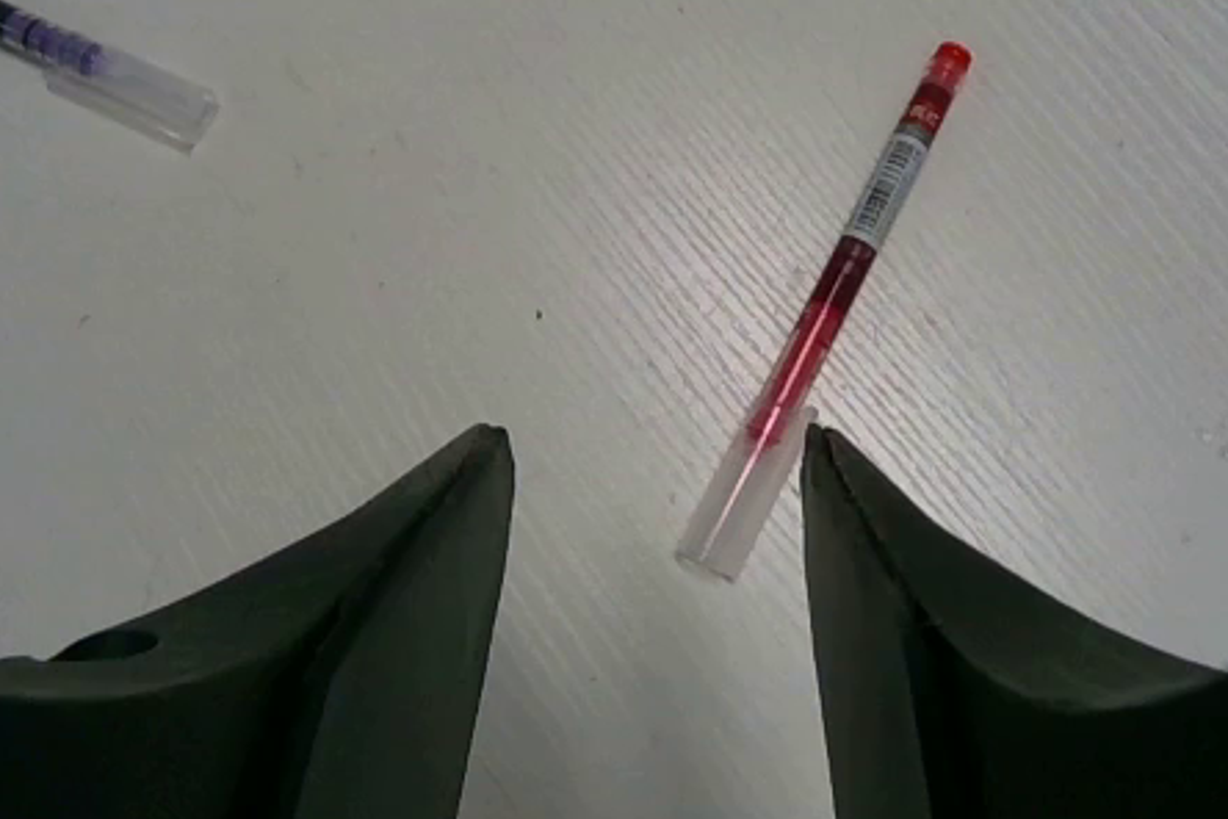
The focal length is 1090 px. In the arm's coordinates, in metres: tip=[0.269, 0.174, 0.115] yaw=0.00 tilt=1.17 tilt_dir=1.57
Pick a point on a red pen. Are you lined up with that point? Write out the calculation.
Red pen: at (764, 449)
Where the gripper would land if it went straight down: (667, 532)
Error right in the picture ≈ 0.022 m
Error up in the picture ≈ 0.018 m
Picture right, in the arm's axes = (cos(yaw), sin(yaw)) = (cos(0.00), sin(0.00)) = (1.000, 0.000)
Picture up, in the arm's axes = (-sin(yaw), cos(yaw)) = (0.000, 1.000)
Move = error right × picture right + error up × picture up = 0.022 × (1.000, 0.000) + 0.018 × (0.000, 1.000) = (0.022, 0.018) m
New position = tip + move = (0.269, 0.174) + (0.022, 0.018) = (0.291, 0.192) m
Distance to move = √(0.022² + 0.018²) = 0.028 m
Lined up (within 0.02 m)? 0.028 ≥ 0.02, so no
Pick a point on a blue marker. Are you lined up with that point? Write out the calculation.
Blue marker: at (100, 76)
Where the gripper would land if it went straight down: (667, 532)
Error right in the picture ≈ -0.145 m
Error up in the picture ≈ 0.111 m
Picture right, in the arm's axes = (cos(yaw), sin(yaw)) = (cos(0.00), sin(0.00)) = (1.000, 0.000)
Picture up, in the arm's axes = (-sin(yaw), cos(yaw)) = (0.000, 1.000)
Move = error right × picture right + error up × picture up = -0.145 × (1.000, 0.000) + 0.111 × (0.000, 1.000) = (-0.145, 0.111) m
New position = tip + move = (0.269, 0.174) + (-0.145, 0.111) = (0.124, 0.285) m
Distance to move = √((-0.145)² + 0.111²) = 0.183 m
Lined up (within 0.02 m)? 0.183 ≥ 0.02, so no
